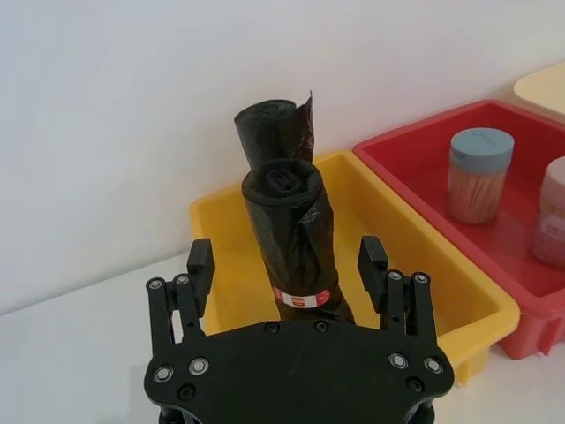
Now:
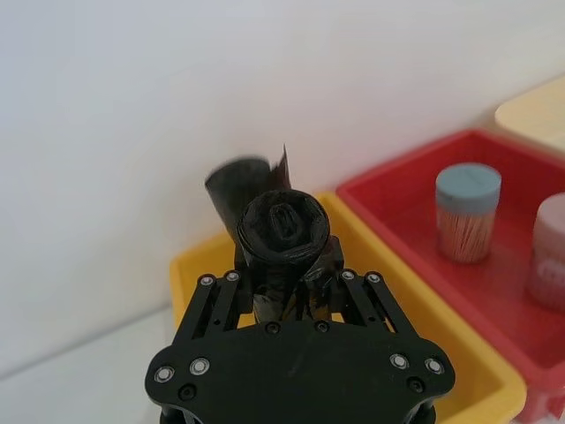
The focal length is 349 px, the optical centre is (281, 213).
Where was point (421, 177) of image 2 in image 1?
[436, 144]
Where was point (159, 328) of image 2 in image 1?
hidden
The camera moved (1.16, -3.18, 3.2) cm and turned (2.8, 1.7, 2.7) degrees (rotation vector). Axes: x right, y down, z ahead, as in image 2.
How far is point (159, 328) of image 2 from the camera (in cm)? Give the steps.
Match in image 1: hidden, so can't triangulate
Estimated depth: about 36.7 cm
